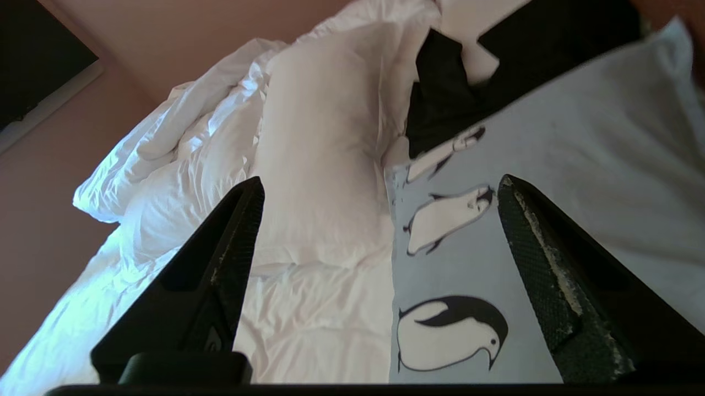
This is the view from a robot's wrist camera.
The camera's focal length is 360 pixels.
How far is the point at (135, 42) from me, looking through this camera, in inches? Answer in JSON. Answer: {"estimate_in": 95.7}
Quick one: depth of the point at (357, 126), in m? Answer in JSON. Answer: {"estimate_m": 0.794}
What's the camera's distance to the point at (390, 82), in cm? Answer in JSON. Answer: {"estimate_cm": 96.6}
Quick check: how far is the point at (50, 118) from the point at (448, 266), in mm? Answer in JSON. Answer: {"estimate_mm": 2813}
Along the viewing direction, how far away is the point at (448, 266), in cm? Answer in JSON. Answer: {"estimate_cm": 31.1}
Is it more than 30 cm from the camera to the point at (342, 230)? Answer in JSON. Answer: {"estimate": true}
